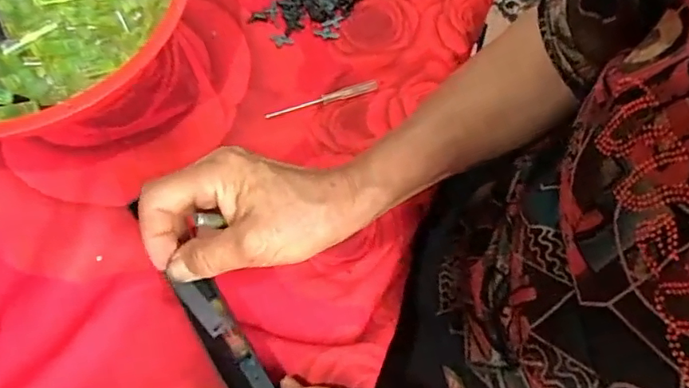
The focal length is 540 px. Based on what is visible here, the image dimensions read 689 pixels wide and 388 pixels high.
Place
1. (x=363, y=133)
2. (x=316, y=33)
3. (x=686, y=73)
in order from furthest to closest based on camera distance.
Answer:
(x=316, y=33)
(x=363, y=133)
(x=686, y=73)

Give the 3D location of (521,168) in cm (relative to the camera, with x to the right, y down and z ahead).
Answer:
(12.4, -1.8, 38.0)

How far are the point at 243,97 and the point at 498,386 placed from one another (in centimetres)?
27.3

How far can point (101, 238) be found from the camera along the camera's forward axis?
35.9cm

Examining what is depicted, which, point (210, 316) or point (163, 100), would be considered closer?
point (210, 316)

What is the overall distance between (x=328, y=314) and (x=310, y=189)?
0.328ft

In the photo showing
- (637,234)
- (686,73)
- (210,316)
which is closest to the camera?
(686,73)

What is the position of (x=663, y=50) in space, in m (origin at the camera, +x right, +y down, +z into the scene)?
(0.136, -0.061, 0.231)

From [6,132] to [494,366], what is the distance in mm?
323

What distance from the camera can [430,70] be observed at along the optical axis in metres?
0.44

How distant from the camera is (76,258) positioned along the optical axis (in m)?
0.35

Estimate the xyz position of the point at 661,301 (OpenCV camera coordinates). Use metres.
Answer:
(0.127, 0.043, 0.217)

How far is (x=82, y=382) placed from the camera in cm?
31.9

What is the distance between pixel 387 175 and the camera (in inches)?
12.01

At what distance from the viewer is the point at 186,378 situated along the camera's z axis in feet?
1.06

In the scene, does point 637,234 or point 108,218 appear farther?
point 108,218

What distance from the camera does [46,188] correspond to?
1.211ft

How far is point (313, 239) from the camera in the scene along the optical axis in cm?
28.7

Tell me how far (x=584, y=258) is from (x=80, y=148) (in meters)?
0.33

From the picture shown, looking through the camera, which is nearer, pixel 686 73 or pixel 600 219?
pixel 686 73

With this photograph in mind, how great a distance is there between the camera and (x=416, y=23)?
0.47m

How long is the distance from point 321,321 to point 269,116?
16.0cm

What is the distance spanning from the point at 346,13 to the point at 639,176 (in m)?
0.30
